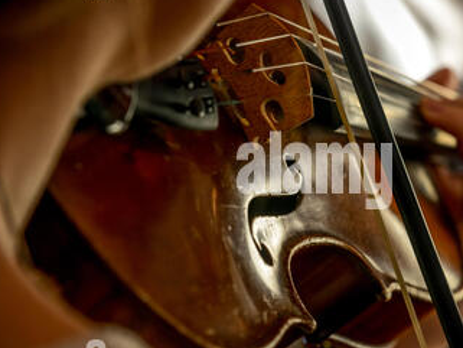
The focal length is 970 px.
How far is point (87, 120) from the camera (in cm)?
58.7
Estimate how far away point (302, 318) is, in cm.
63.5
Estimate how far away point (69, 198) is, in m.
0.579
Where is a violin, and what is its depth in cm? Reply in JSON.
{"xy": [225, 238], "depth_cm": 61.5}
